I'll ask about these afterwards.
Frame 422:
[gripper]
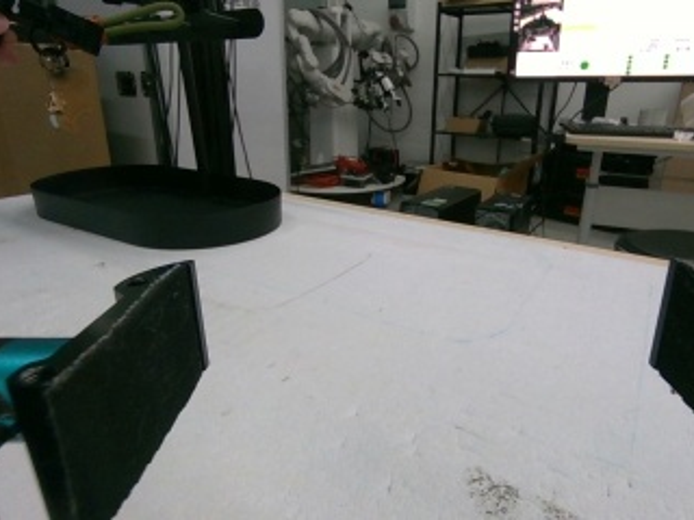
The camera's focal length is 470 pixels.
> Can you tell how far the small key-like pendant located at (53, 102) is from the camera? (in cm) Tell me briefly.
About 40.8 cm.
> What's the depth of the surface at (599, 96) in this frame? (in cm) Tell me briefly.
Roughly 159.4 cm.
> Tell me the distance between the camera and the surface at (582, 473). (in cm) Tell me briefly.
17.0 cm.
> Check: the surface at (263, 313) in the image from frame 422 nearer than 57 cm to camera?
yes
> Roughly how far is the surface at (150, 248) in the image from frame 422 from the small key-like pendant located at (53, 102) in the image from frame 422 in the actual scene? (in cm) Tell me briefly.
Just about 14.5 cm.
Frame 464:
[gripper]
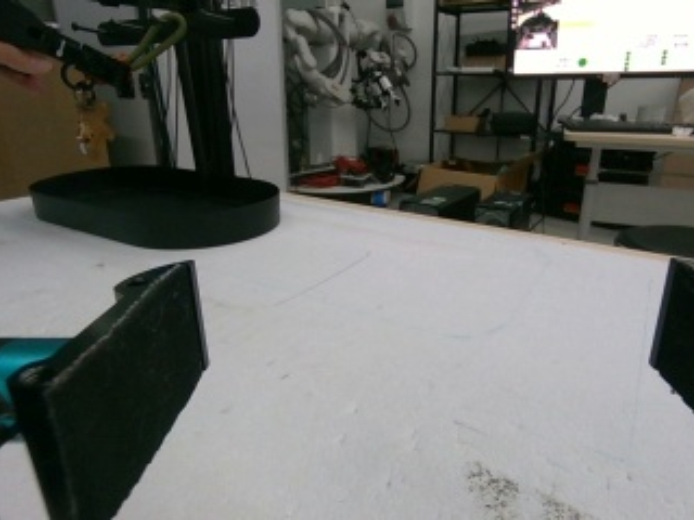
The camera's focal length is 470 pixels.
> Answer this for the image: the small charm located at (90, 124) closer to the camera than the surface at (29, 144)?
yes
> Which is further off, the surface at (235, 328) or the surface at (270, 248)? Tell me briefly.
The more distant is the surface at (270, 248).
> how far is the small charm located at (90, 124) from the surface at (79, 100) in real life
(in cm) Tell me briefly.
About 2.2 cm.
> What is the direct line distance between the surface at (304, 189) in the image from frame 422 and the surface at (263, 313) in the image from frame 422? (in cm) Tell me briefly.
Approximately 304.4 cm.
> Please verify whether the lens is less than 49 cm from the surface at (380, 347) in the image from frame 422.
yes
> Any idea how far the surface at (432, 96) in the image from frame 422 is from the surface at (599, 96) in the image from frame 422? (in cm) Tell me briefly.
I get 182.0 cm.
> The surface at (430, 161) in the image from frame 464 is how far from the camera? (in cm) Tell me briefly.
Looks like 346.5 cm.
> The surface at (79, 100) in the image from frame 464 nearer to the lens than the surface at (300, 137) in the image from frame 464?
yes
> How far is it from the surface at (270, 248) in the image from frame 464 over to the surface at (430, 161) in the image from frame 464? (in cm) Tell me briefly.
321.8 cm
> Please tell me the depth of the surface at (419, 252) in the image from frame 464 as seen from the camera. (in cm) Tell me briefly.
Somewhere near 39.0 cm.
